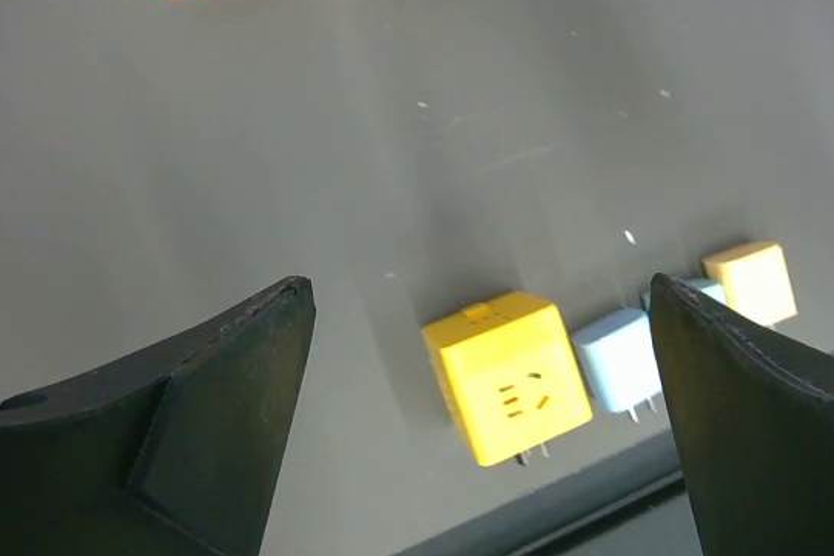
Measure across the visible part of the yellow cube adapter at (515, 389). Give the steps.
Physical span ≈ 7.4 cm
Edges: (481, 303), (537, 443)
Span in pixels = sqrt((537 - 481)^2 + (443 - 303)^2) = 151 px
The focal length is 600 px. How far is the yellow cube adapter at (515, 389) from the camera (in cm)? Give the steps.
Distance = focal length * physical span / span in pixels = 600 * 7.4 / 151 = 29.4 cm
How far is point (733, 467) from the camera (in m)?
0.100
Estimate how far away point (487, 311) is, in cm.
30.8
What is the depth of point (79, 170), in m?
0.286
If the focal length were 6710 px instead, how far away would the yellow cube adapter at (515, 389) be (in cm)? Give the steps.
Distance = focal length * physical span / span in pixels = 6710 * 7.4 / 151 = 328.8 cm
